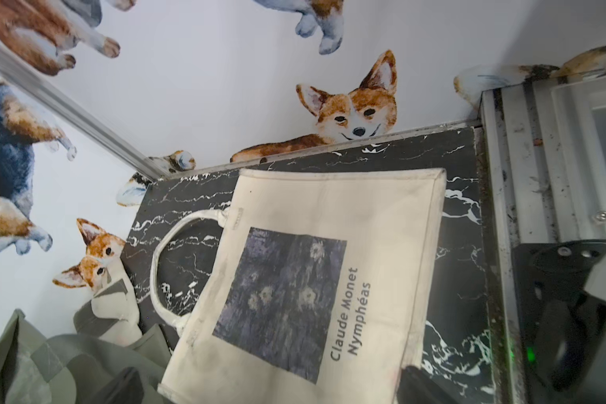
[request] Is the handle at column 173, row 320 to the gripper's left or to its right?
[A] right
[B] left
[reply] B
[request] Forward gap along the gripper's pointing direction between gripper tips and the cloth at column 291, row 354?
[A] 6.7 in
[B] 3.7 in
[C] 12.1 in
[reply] A
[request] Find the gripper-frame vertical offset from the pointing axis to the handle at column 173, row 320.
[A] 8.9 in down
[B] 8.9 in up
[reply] A
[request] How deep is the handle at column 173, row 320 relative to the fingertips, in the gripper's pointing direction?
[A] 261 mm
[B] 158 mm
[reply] A
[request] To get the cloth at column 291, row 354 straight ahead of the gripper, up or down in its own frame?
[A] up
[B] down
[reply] B
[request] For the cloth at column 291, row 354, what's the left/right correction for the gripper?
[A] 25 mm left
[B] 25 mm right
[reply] B
